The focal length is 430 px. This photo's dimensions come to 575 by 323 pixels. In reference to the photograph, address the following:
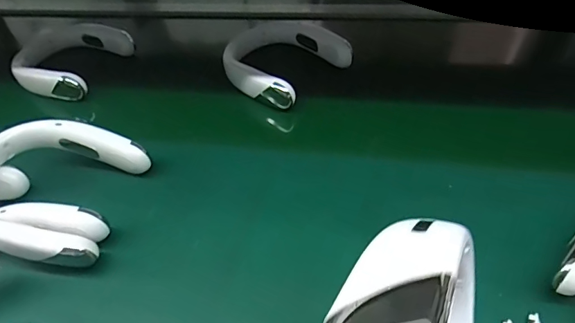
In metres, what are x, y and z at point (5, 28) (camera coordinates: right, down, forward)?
(-0.916, -0.433, 1.401)

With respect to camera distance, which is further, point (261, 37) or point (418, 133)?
point (261, 37)

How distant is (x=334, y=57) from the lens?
751 mm

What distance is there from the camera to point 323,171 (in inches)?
27.21

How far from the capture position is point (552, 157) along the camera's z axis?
2.084 ft

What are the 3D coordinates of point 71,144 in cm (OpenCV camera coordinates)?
(-31.0, -2.5, 61.7)

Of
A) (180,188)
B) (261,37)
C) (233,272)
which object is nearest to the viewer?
(233,272)

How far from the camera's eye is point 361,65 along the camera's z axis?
76.4cm

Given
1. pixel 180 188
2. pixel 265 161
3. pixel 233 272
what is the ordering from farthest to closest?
pixel 265 161
pixel 180 188
pixel 233 272

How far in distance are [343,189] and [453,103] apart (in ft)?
0.770

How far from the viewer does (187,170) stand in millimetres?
657

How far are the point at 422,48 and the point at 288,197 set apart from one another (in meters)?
0.334

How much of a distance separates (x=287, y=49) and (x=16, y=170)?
0.486 m

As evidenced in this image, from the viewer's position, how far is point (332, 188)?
0.671m

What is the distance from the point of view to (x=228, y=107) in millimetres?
733

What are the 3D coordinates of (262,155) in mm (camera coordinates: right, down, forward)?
(-40, -9, 696)

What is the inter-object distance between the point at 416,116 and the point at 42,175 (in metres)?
0.604

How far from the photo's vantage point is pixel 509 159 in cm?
66.6

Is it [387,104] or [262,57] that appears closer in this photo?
[387,104]

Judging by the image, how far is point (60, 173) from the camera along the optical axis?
2.176 feet

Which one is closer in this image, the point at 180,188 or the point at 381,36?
the point at 180,188

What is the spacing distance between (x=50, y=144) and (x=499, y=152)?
2.205ft

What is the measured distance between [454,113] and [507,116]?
0.078 metres
